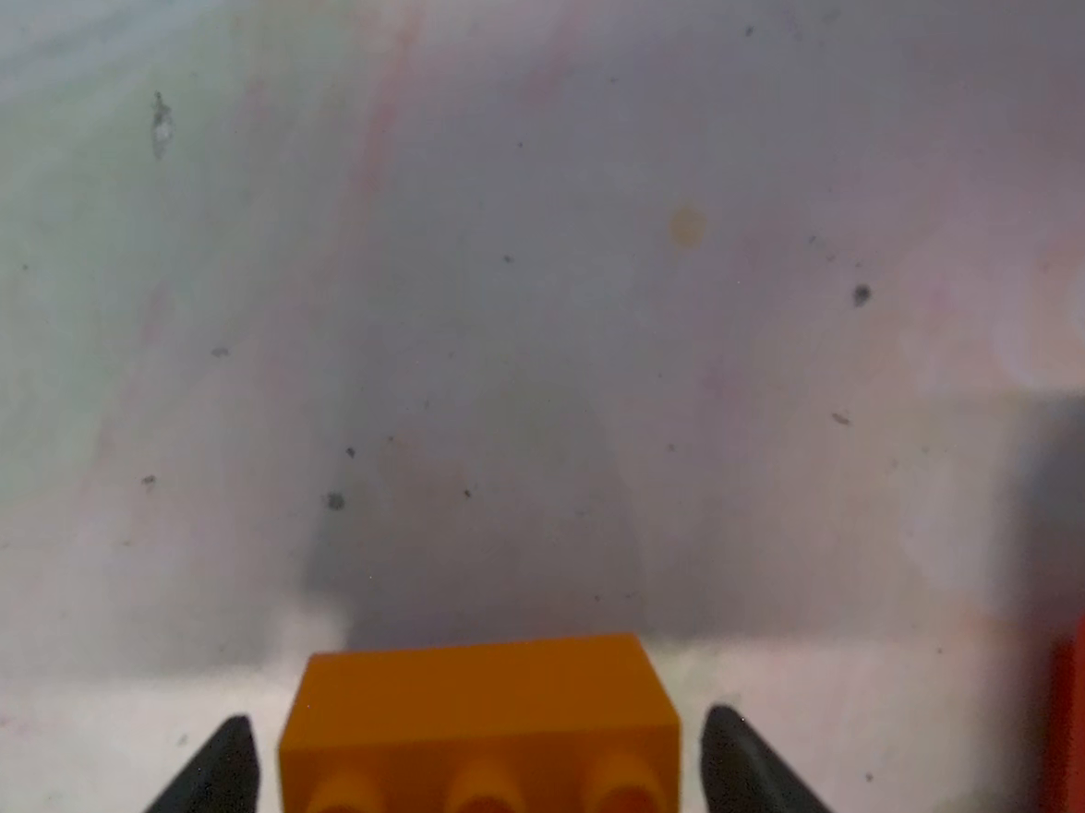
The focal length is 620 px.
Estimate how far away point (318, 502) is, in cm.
10.6
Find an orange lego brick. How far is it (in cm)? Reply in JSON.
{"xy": [477, 771], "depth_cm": 7.4}
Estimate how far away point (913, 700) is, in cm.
11.6
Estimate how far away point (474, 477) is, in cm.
10.7
